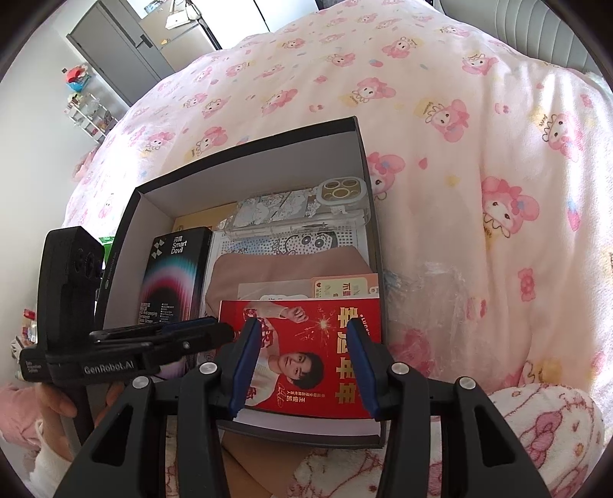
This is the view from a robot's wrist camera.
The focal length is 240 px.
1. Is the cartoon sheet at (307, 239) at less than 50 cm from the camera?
Yes
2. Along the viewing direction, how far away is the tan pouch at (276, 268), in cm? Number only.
21.1
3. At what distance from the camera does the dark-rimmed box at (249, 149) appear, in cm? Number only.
20.9
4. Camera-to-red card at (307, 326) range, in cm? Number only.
17.2
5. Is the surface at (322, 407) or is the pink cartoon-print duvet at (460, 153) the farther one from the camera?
pink cartoon-print duvet at (460, 153)
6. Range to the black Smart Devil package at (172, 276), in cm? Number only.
25.1
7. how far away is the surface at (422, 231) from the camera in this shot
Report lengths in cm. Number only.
20.9
